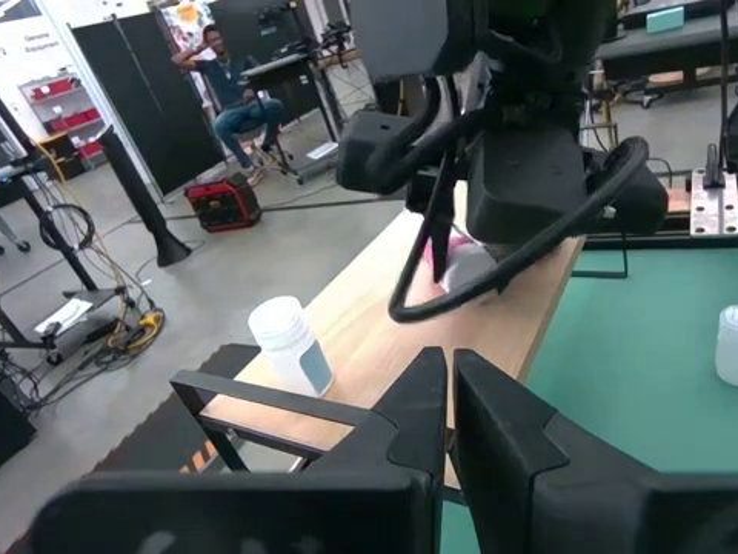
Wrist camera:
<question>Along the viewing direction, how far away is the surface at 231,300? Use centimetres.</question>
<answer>284 cm.</answer>
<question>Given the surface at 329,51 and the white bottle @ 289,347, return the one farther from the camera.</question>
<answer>The surface at 329,51.</answer>
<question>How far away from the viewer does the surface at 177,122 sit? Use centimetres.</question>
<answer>485 cm.</answer>
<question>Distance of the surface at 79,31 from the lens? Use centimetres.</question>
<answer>427 cm.</answer>
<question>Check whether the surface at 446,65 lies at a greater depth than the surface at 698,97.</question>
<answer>No.</answer>
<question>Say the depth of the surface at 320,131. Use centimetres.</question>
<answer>494 cm.</answer>
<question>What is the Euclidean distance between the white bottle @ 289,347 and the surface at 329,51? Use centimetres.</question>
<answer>452 cm.</answer>
